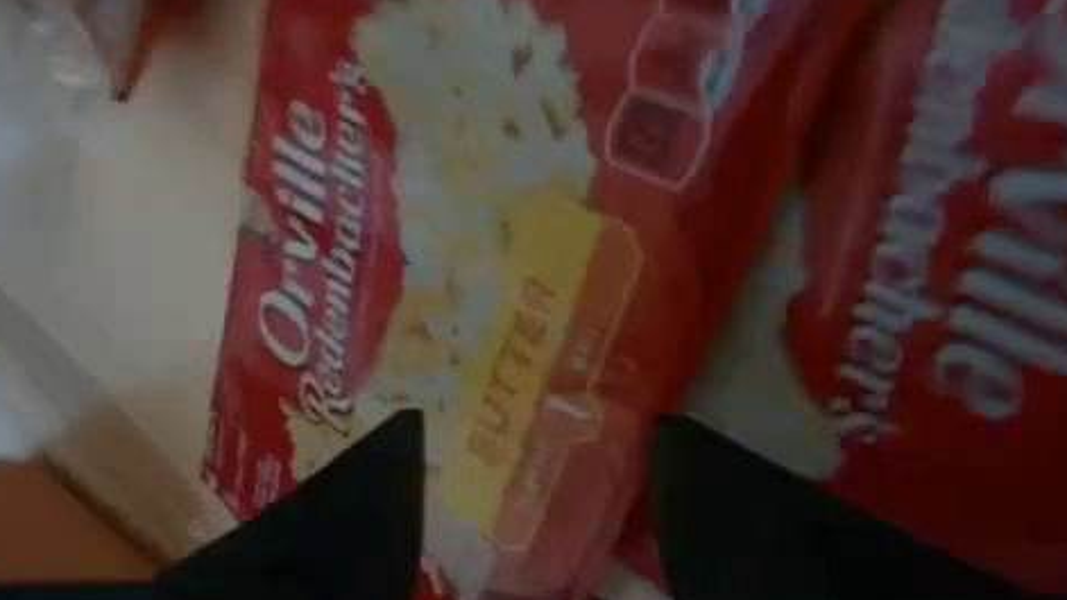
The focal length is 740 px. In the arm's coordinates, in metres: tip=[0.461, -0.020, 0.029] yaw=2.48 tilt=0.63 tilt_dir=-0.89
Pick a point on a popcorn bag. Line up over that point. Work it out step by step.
Popcorn bag: pixel (526, 127)
Spot straight below the gripper: (582, 429)
Offset right in the image ≈ -0.010 m
Offset up in the image ≈ 0.048 m
Image right, in the arm's axes = (cos(yaw), sin(yaw)) = (cos(2.48), sin(2.48)) = (-0.789, 0.614)
Image up, in the arm's axes = (-sin(yaw), cos(yaw)) = (-0.614, -0.789)
Move = offset right × image right + offset up × image up = -0.010 × (-0.789, 0.614) + 0.048 × (-0.614, -0.789) = (-0.022, -0.044) m
Goal = tip + move = (0.461, -0.020) + (-0.022, -0.044) = (0.439, -0.064) m
Length of the move = √((-0.022)² + (-0.044)²) = 0.049 m
Lined up before the move (within 0.02 m)? 0.049 ≥ 0.02, so no
